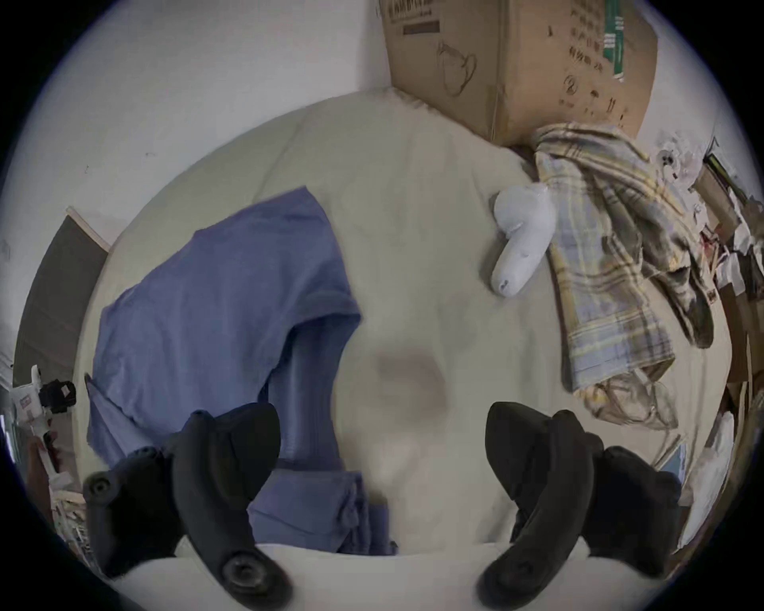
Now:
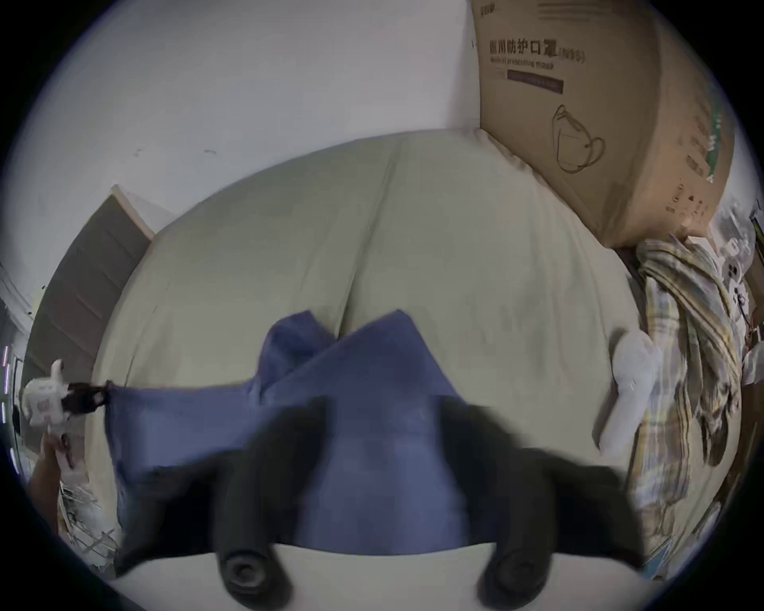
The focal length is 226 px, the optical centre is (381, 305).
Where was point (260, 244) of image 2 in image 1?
[191, 207]
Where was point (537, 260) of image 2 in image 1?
[407, 155]
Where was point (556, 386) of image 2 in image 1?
[419, 231]
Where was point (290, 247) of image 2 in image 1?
[212, 200]
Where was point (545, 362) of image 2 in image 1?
[406, 215]
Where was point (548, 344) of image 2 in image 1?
[410, 203]
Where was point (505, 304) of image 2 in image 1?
[368, 185]
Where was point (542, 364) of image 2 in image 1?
[402, 217]
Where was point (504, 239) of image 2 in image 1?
[378, 148]
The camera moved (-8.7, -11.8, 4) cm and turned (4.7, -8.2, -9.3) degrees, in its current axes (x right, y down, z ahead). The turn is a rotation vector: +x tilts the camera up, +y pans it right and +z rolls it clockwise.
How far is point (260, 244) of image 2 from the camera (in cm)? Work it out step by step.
In image 1: (191, 207)
Lens distortion: too large to triangulate
Depth: about 34.4 cm
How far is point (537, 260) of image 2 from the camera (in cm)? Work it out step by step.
In image 1: (407, 155)
Lens distortion: too large to triangulate
Depth: about 23.3 cm
